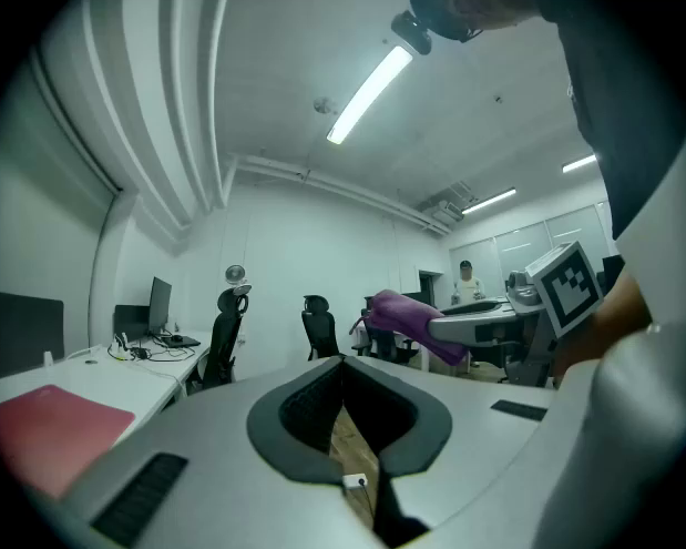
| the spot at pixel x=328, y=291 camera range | 2.4 metres. |
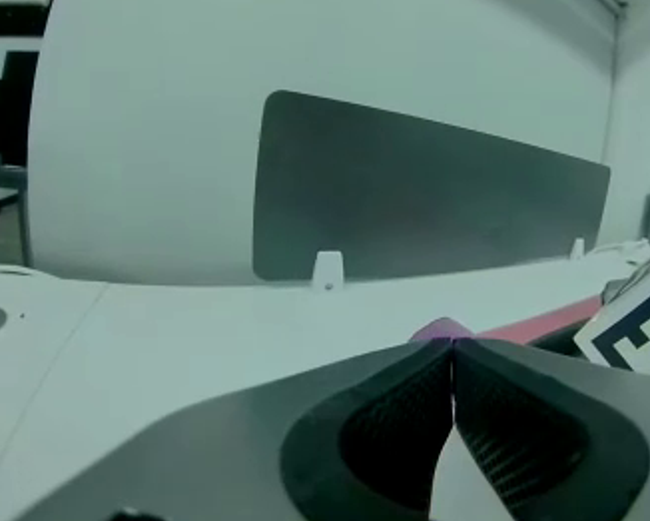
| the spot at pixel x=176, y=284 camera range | 0.7 metres. |
